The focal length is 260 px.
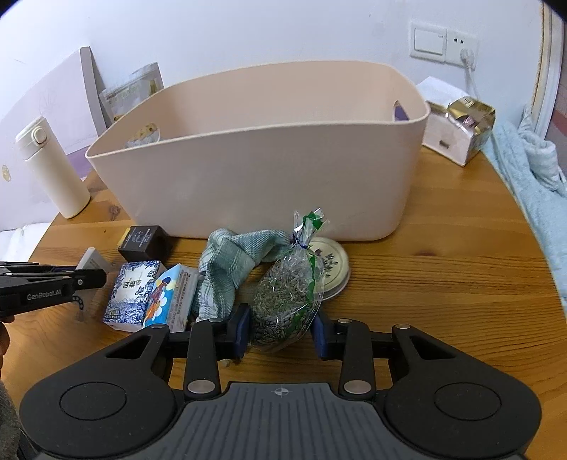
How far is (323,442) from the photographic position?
0.133 feet

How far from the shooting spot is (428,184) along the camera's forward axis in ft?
0.865

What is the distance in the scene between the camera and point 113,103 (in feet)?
1.112

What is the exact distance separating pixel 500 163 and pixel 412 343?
47.6 cm

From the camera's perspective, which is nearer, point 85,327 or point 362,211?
point 362,211

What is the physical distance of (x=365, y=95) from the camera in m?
0.271

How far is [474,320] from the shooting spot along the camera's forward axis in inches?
6.36

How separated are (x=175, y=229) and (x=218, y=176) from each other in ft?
0.323

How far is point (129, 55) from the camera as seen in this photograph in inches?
17.94

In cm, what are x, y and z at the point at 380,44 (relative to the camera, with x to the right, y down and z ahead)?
(21.3, -43.7, 40.8)

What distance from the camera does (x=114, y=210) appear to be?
0.326 m

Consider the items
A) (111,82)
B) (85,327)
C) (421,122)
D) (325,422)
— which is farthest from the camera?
(111,82)

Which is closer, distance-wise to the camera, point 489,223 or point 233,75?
point 489,223

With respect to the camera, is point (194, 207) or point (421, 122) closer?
point (421, 122)

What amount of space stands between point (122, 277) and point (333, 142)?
209 mm

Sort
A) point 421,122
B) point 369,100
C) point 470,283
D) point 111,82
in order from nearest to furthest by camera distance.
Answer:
1. point 421,122
2. point 470,283
3. point 369,100
4. point 111,82

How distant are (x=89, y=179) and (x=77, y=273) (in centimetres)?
36.1

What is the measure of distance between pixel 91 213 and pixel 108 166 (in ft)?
0.731

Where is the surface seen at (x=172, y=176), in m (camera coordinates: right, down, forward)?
(-0.078, -0.052, 0.176)

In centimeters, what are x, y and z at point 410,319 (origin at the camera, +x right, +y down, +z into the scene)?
(9.6, 5.3, 17.5)

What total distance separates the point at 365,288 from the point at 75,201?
437 millimetres

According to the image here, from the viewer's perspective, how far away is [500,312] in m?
0.159

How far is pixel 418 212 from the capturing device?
24.0 cm
